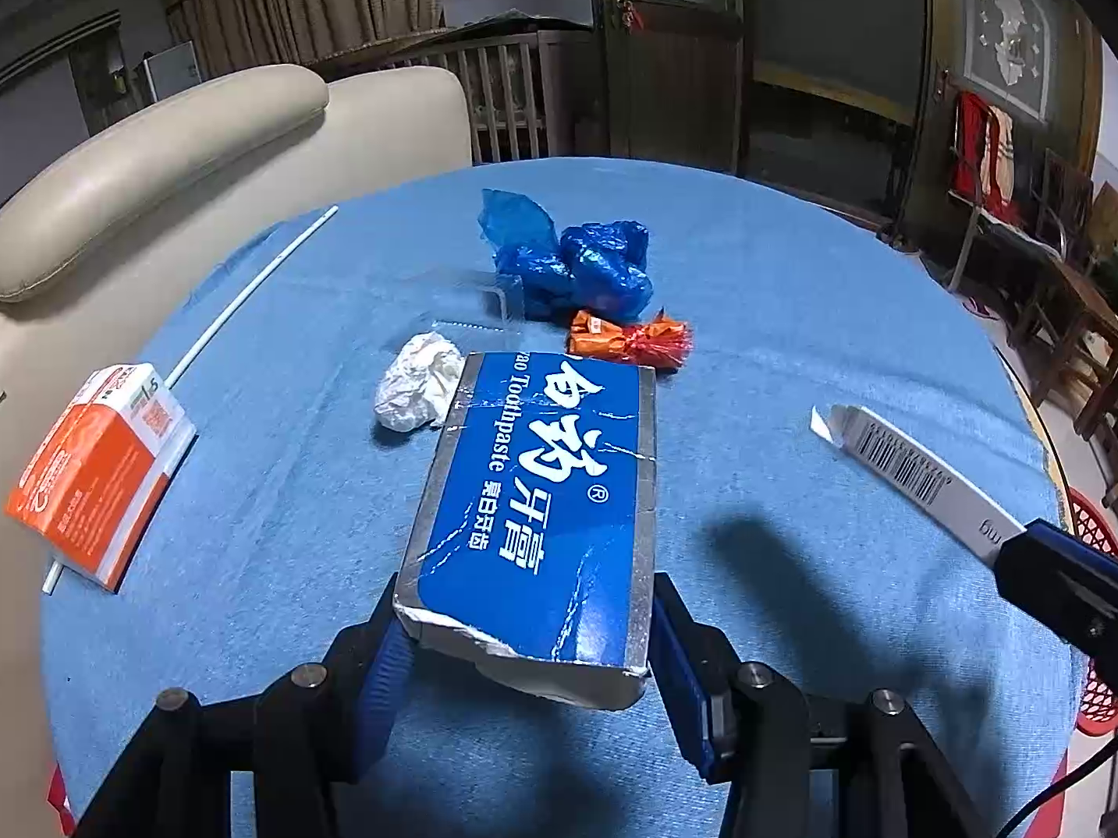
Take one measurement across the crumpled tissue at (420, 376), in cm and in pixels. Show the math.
True size: about 5.6 cm
Endpoints: (399, 433), (437, 332)
Apparent size = sqrt((437 - 399)^2 + (433 - 332)^2) = 108 px
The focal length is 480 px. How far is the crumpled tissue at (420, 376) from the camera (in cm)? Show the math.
Distance = focal length * true size / apparent size = 480 * 5.6 / 108 = 24.9 cm
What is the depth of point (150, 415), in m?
0.23
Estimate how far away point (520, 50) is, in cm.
139.0
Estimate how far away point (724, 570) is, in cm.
19.2
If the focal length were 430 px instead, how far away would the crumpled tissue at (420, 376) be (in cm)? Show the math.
Distance = focal length * true size / apparent size = 430 * 5.6 / 108 = 22.3 cm
